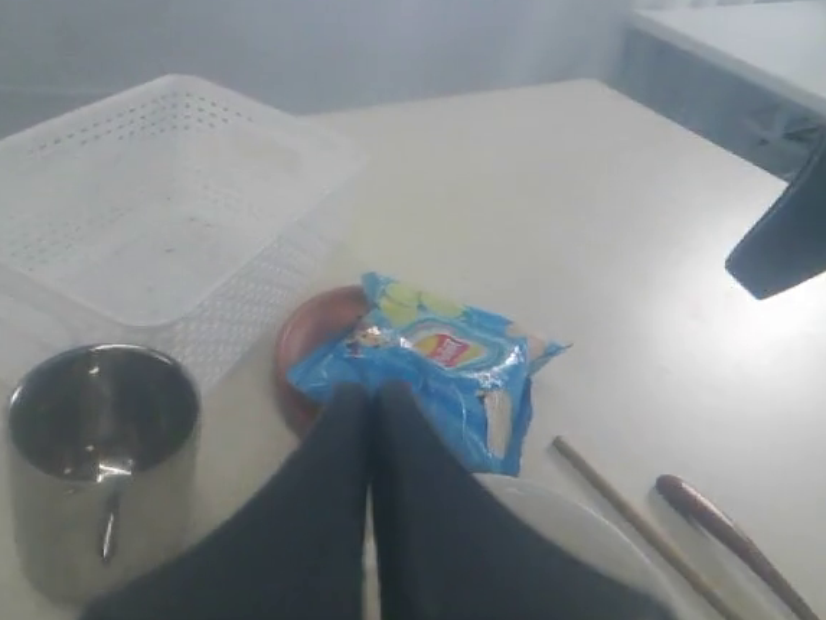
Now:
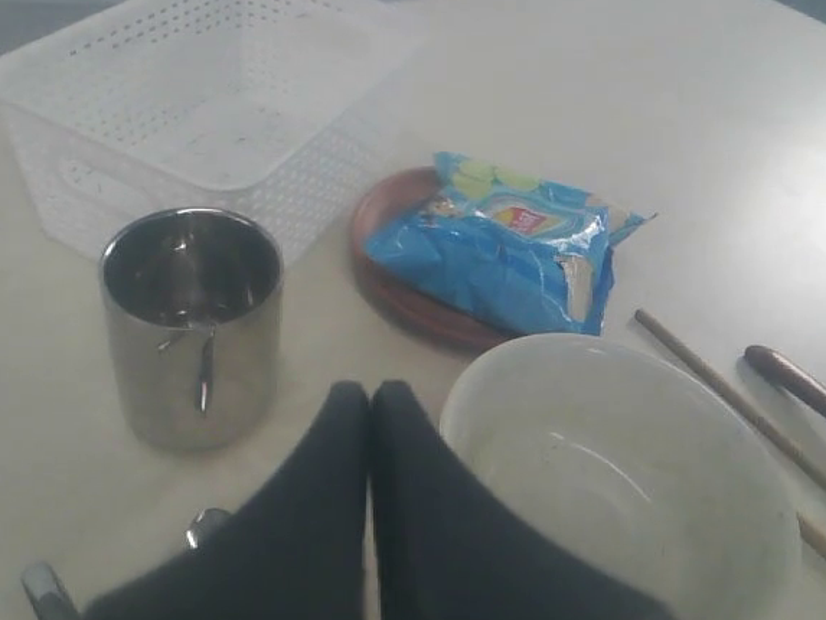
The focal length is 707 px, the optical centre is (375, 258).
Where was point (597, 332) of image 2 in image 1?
[516, 470]
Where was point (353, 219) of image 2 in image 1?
[279, 340]
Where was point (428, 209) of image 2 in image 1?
[354, 338]
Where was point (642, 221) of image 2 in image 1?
[559, 349]
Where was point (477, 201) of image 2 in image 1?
[403, 327]
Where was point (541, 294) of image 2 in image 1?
[462, 430]
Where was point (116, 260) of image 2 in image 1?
[21, 404]
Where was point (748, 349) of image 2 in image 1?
[659, 479]
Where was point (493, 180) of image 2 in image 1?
[419, 306]
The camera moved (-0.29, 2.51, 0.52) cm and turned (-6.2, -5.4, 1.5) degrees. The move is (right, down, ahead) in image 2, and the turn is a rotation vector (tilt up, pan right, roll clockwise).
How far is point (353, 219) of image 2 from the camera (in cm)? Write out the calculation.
Same point in image 1: (279, 340)
Lens distortion: small
Without the rotation = (279, 340) rotated by (6.2, 5.4, -1.5) degrees = (348, 264)
Shift in y = 264 - 219 = 45 px
Pixels from centre = 264 - 258 = 6 px
Depth = (focal length · move down - pixels from centre · move ahead) / shift = (707 · 2.51 - 6 · 0.52) / 45 = (1774.57 - 3.12) / 45 = 1771.45 / 45 = 39.4 cm
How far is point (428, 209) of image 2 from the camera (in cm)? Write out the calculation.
Same point in image 1: (354, 338)
Lens distortion: small
Without the rotation = (354, 338) rotated by (6.2, 5.4, -1.5) degrees = (422, 261)
Shift in y = 261 - 209 = 52 px
Pixels from centre = 261 - 258 = 3 px
Depth = (focal length · move down - pixels from centre · move ahead) / shift = (707 · 2.51 - 3 · 0.52) / 52 = (1774.57 - 1.56) / 52 = 1773.01 / 52 = 34.1 cm
